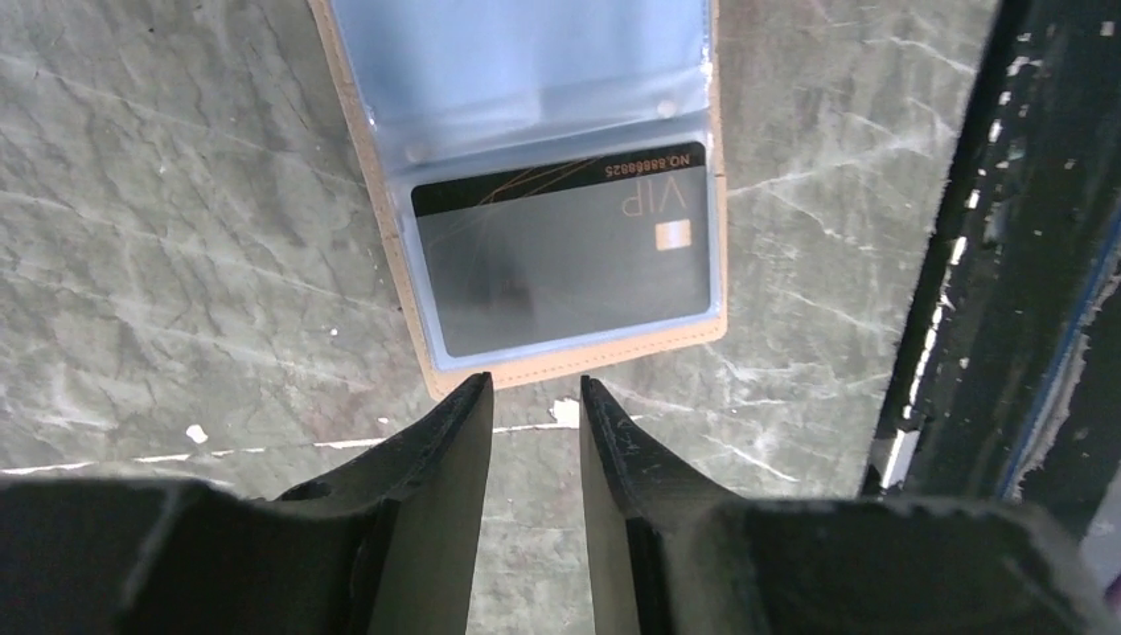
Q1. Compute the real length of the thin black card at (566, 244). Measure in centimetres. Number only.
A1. 8.6

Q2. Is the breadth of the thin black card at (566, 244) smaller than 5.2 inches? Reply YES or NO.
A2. YES

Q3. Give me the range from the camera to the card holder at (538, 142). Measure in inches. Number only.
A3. 6.2

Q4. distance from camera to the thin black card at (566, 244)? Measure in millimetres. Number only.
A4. 171

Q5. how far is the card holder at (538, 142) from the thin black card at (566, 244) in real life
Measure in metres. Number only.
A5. 0.031

